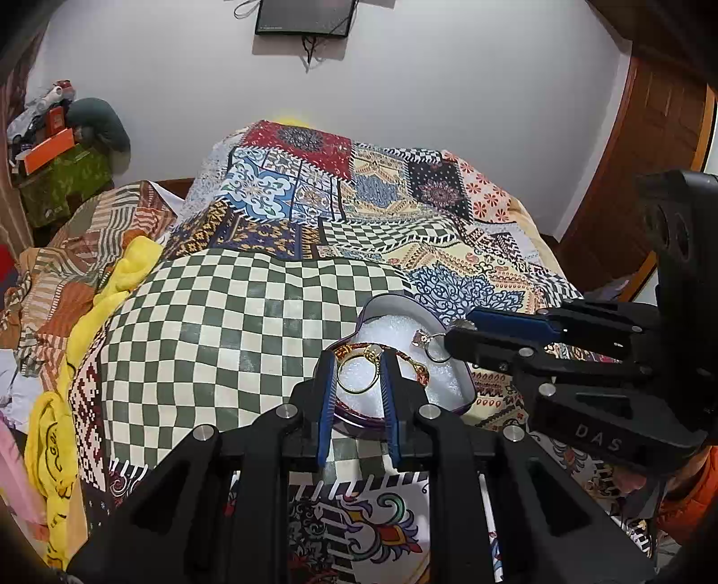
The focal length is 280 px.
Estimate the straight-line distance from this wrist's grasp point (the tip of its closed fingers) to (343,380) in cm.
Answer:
3.9

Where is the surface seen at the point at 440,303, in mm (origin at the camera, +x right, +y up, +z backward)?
(75, -12, -249)

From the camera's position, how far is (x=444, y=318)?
0.786 ft

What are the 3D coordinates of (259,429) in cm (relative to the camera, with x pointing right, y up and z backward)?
(-2.9, -4.1, -6.9)

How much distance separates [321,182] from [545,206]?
193.6cm

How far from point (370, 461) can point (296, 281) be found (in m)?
0.15

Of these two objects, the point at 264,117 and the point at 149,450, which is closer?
the point at 149,450

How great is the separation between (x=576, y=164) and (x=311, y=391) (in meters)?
2.28

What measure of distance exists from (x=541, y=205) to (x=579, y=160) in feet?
1.64

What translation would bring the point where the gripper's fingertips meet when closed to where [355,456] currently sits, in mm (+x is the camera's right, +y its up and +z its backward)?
(-3, -68, -17)

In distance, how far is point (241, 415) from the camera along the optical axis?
5.39 inches

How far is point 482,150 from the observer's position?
1.33 m

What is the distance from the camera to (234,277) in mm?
203

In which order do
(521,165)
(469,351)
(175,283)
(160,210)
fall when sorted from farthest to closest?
(521,165) → (160,210) → (175,283) → (469,351)

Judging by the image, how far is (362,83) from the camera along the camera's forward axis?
1.01 m

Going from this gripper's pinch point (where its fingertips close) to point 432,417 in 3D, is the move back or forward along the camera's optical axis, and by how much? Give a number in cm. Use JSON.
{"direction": "back", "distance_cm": 5.7}

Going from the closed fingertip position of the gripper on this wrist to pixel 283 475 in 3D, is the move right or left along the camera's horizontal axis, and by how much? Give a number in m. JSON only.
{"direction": "left", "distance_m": 0.019}

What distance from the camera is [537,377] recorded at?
0.297 ft

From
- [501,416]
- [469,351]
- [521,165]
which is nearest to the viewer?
[469,351]

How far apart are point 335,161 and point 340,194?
12.9 centimetres

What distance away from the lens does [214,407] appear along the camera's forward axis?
135 mm

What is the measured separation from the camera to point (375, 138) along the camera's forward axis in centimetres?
123.5

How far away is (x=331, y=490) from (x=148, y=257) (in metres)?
0.41

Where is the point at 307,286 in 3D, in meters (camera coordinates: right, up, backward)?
(-0.042, 0.002, -0.219)

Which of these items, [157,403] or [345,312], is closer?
[157,403]

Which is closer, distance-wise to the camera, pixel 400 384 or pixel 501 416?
pixel 400 384

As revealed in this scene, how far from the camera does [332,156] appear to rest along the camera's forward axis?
56.8 cm
